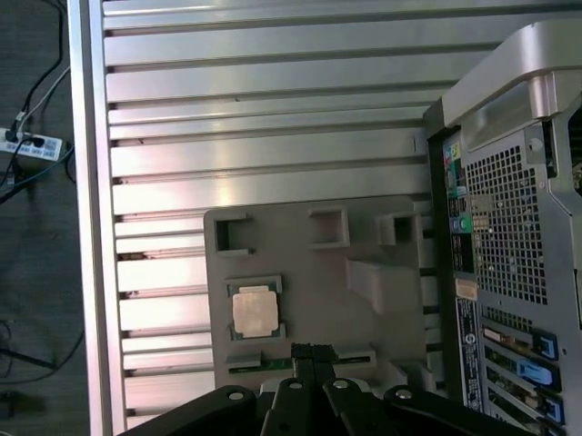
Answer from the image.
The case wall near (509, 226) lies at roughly 0.270 m from the camera.
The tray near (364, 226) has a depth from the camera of 0.371 m.
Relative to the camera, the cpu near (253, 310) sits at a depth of 0.349 m.
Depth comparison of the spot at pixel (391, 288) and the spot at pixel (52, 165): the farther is the spot at pixel (52, 165).
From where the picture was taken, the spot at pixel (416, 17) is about 0.386 m away.
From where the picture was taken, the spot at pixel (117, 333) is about 0.365 m away.
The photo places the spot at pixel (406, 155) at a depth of 0.381 m.
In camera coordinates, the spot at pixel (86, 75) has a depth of 0.377 m.
